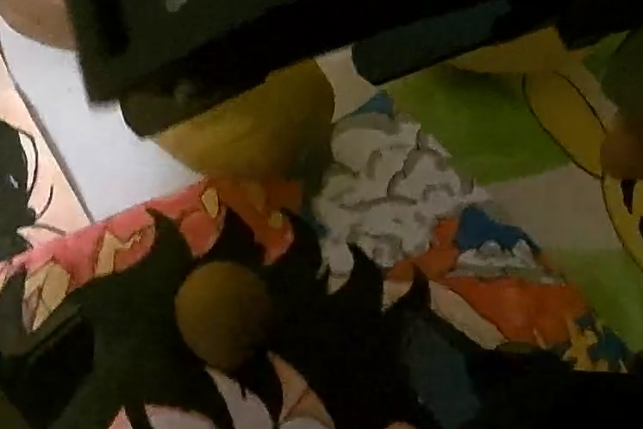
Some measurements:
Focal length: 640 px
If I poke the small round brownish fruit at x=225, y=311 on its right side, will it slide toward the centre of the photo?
no

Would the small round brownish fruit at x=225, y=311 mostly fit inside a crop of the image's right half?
no

